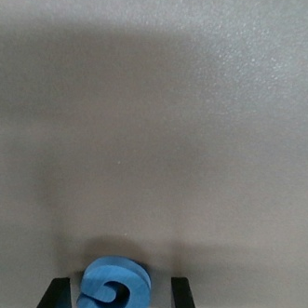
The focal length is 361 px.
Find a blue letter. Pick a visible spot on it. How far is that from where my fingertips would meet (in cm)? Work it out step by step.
Where the fingertips would meet: pixel (119, 297), depth ≈ 16.4 cm
Blue letter: pixel (113, 293), depth ≈ 15.3 cm
Ahead = object depth - fingertip depth = 15.3 - 16.4 = -1.1 cm
Right of the fingertips ≈ -0.2 cm
Down from the fingertips ≈ -0.6 cm
Total distance = √(ahead² + right² + down²) = √((-1.1)² + (-0.2)² + (-0.6)²) = 1.3 cm
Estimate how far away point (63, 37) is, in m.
0.131
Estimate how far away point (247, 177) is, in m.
0.146
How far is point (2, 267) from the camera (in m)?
0.156
